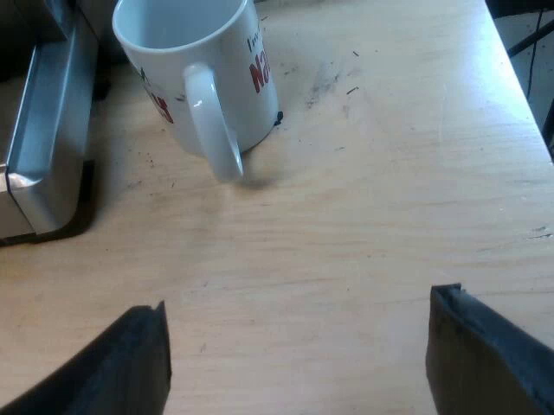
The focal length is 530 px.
the white ceramic mug seen at (186, 73) to the machine seen at (42, 137) straight line - 11 centimetres
the handle seen at (215, 125) camera depth - 28 centimetres
camera-to-white ceramic mug seen at (186, 73) distance - 30 centimetres
depth of the machine seen at (42, 137) - 33 centimetres
point (161, 251) camera range - 33 centimetres
proximity winner point (468, 360) vs point (453, 166) - Point (468, 360)
